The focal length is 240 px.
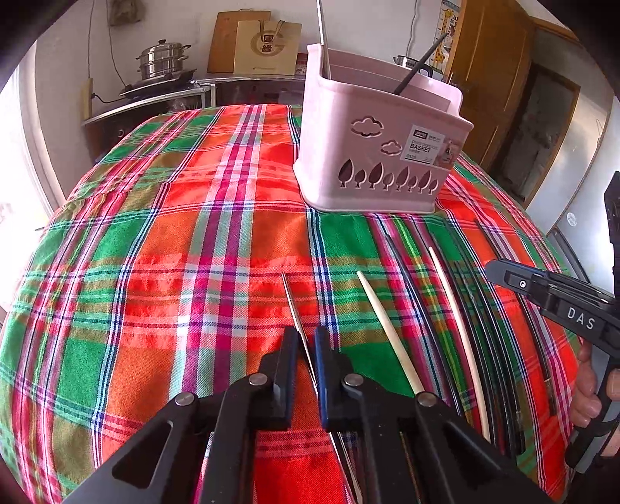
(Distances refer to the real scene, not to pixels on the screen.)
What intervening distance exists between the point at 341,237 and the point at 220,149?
0.662ft

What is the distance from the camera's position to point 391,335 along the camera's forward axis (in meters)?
0.131

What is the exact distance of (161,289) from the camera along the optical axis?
0.130m

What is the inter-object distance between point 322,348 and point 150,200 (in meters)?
0.199

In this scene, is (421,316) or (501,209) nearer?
(421,316)

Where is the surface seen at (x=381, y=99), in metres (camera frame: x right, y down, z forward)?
(0.052, -0.120, 0.128)

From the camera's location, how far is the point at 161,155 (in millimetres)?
240

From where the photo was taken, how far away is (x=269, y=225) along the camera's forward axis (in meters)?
0.176

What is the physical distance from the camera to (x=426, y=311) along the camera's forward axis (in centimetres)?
14.5

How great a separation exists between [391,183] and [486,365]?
17.1 centimetres

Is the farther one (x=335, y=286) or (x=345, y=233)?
(x=345, y=233)

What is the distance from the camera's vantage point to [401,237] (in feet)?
0.621

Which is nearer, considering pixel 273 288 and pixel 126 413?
pixel 126 413

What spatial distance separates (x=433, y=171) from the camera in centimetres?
18.8

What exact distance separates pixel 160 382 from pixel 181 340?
27 millimetres

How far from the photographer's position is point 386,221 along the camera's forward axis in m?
0.201

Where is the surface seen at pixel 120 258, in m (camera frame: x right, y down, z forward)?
(-0.140, -0.010, 0.138)
